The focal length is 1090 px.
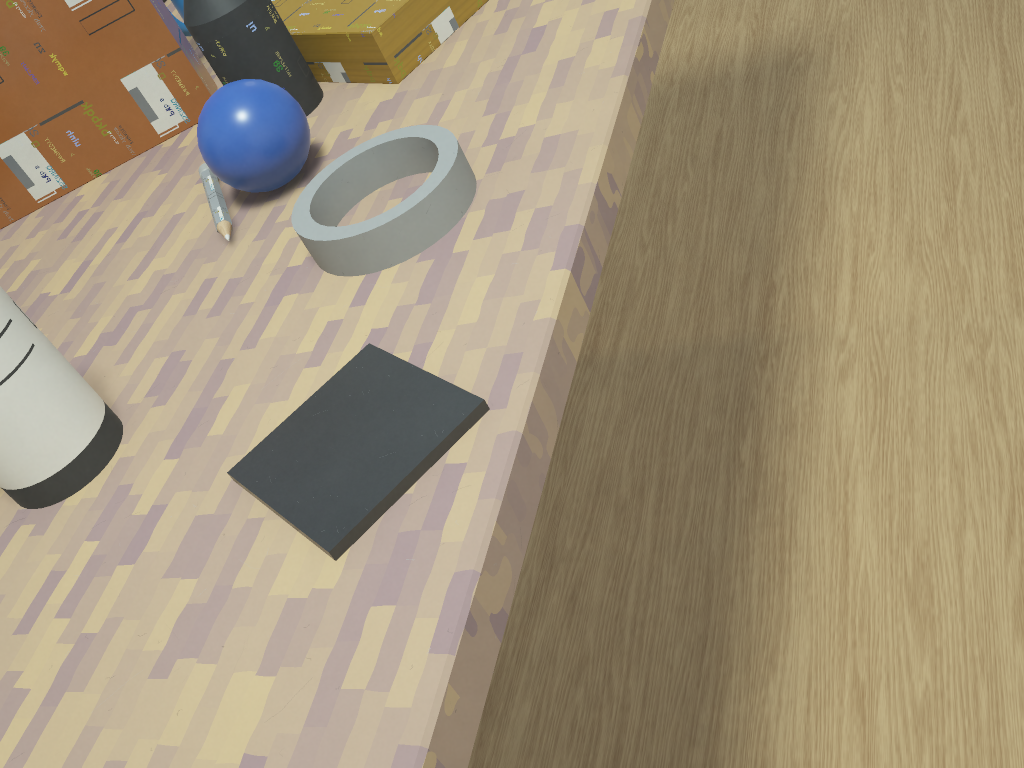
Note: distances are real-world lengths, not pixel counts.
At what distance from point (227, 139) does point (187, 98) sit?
197mm

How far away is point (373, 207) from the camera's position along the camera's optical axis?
0.609 metres

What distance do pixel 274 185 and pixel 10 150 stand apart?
0.847 ft

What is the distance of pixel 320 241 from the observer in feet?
1.816

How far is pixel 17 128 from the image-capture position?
0.779 metres

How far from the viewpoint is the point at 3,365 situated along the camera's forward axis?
1.584ft

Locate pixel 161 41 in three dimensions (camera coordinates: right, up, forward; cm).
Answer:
(-24.7, 24.2, 77.2)

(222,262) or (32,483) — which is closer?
(32,483)

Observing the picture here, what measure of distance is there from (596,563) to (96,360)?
1.032 meters

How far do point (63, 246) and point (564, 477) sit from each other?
3.433ft

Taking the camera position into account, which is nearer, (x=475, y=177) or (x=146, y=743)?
(x=146, y=743)

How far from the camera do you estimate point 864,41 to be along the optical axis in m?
2.236

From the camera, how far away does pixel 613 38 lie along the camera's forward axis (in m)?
0.640

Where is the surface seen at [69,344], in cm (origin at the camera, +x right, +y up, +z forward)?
(-25.7, 2.3, 63.6)

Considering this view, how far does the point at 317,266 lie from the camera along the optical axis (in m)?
0.586

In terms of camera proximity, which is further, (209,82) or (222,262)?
(209,82)

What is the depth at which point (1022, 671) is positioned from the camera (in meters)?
1.200
